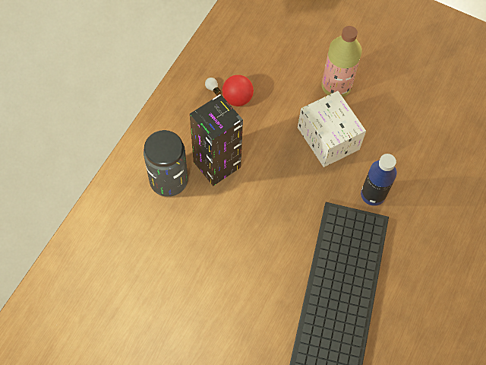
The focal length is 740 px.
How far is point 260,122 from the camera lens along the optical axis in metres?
1.587

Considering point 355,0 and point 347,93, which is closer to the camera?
point 347,93

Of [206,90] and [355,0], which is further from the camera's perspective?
[355,0]

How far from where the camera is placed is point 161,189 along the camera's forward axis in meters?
1.474

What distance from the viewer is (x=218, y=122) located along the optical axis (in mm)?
1356

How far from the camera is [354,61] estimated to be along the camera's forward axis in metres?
1.500

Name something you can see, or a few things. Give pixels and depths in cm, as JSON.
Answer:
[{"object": "box", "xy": [216, 139], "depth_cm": 135.3}]

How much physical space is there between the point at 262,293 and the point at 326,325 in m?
0.136

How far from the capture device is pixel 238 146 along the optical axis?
4.732ft

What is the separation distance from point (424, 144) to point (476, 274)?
11.71 inches

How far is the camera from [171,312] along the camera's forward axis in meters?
1.406

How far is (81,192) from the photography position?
217.4 cm

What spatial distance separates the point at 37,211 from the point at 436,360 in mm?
1249

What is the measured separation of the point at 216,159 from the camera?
56.05 inches

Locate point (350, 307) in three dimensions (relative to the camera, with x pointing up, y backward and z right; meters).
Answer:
(-0.236, -1.400, 0.203)

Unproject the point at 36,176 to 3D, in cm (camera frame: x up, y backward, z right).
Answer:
(1.7, -219.3, -61.2)

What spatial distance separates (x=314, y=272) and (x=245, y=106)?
1.320 ft

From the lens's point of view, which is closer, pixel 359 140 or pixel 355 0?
pixel 359 140
